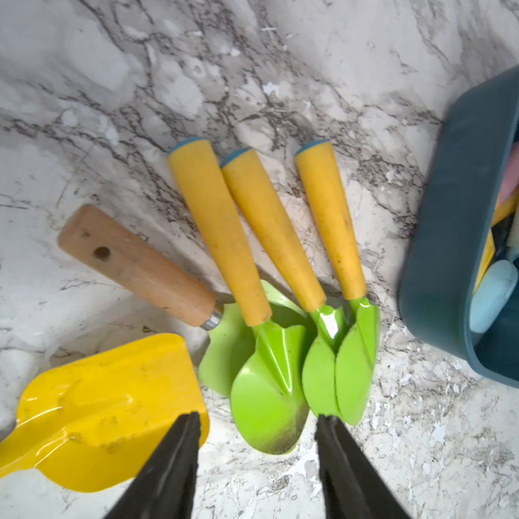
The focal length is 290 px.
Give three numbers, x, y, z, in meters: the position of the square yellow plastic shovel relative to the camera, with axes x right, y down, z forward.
-0.078, 0.070, 0.154
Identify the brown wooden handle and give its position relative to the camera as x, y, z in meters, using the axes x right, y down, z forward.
-0.056, 0.000, 0.135
